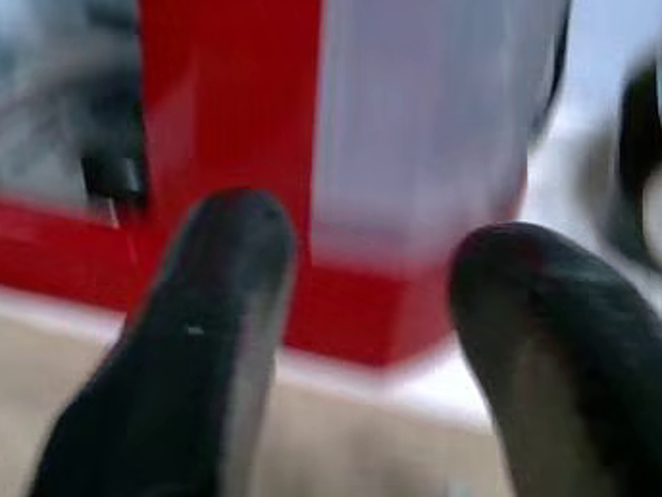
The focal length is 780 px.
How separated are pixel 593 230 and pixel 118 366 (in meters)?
0.357

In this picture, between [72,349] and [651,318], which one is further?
[72,349]

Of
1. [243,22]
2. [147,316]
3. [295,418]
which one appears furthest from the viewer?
[295,418]

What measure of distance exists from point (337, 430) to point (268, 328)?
0.211m

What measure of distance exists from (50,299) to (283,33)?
0.539ft

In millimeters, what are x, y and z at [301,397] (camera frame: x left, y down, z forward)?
(12, 55, 298)

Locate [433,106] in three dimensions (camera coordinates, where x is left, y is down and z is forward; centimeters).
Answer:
(-3.2, -4.5, 24.3)

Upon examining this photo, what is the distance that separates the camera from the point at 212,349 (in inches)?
2.61

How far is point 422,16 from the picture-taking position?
226 millimetres

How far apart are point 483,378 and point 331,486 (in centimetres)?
18.2

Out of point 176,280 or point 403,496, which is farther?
point 403,496

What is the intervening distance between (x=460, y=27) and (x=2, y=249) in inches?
8.12

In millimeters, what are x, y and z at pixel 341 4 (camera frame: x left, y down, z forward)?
(-3, -71, 221)

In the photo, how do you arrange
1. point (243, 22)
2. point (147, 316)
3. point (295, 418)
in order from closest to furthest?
point (147, 316) → point (243, 22) → point (295, 418)

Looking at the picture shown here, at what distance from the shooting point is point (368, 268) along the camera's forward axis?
277 millimetres

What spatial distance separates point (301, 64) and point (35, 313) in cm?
16.5

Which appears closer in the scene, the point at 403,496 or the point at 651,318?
the point at 651,318

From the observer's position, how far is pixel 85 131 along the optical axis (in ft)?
1.248

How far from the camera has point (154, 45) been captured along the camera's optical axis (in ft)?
0.792

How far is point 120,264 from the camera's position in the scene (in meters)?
0.307

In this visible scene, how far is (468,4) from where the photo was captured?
9.03 inches

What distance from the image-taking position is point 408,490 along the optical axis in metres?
0.267

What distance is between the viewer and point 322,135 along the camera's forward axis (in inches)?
9.59
